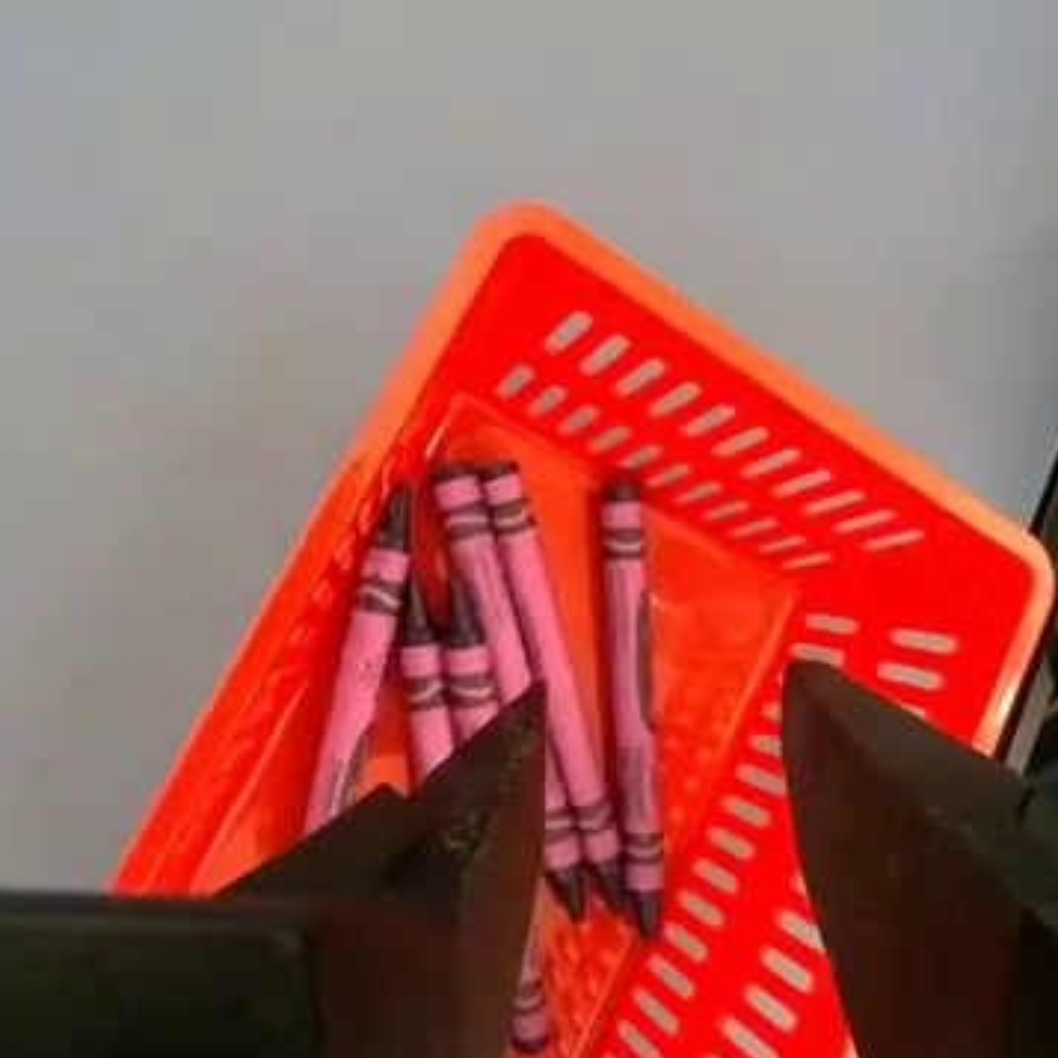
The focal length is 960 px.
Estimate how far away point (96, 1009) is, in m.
0.036
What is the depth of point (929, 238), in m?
0.228
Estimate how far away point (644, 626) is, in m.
0.189
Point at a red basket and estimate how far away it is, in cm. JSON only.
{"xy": [831, 558], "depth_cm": 18.8}
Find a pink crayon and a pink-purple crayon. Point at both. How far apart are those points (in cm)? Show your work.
Pink crayon: pixel (383, 564), depth: about 17.2 cm
Pink-purple crayon: pixel (620, 514), depth: about 18.7 cm
Gap in the image plane: about 4.4 cm
Depth gap = 18.7 - 17.2 = 1.5 cm
Straight-line distance = sqrt(gap in the image plane^2 + depth gap^2) = sqrt(4.4^2 + 1.5^2) = 4.6 cm
